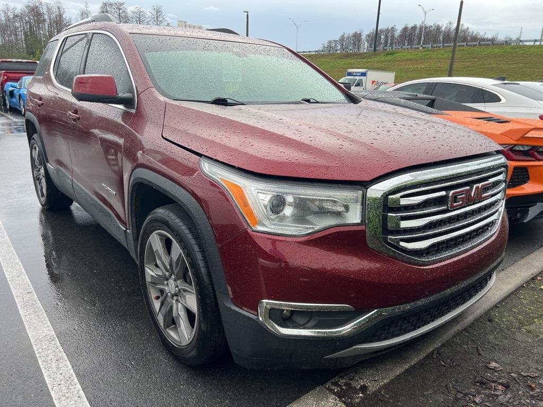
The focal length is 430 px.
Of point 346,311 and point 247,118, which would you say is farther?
point 247,118

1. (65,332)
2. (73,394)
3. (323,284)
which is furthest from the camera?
(65,332)

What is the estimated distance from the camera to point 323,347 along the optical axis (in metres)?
1.83

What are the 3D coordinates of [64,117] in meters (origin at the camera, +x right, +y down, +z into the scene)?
(-1.79, -0.74, 3.69)

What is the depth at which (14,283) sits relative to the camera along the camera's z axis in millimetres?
3275

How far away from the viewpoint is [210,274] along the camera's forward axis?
1.95m

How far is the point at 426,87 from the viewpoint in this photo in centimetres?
792

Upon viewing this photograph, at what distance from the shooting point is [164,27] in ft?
11.1

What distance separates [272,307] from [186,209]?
2.06ft

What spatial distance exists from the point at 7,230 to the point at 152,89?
9.26 feet

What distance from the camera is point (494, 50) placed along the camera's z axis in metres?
51.8

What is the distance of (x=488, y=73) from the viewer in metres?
40.1

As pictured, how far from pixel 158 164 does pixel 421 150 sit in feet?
4.34

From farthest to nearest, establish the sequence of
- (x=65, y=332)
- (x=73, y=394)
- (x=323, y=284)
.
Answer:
(x=65, y=332), (x=73, y=394), (x=323, y=284)

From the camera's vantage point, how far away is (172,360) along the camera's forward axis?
2402 millimetres

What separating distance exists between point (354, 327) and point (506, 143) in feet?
8.92

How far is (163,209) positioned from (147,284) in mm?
584

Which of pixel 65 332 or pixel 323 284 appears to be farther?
pixel 65 332

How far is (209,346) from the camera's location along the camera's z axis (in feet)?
6.84

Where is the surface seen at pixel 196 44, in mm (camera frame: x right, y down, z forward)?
(-558, -1182, 3176)

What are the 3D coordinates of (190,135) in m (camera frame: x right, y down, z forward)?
(-0.41, -0.34, 2.15)

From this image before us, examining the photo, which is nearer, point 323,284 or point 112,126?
point 323,284

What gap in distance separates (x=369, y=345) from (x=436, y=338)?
35.8 inches
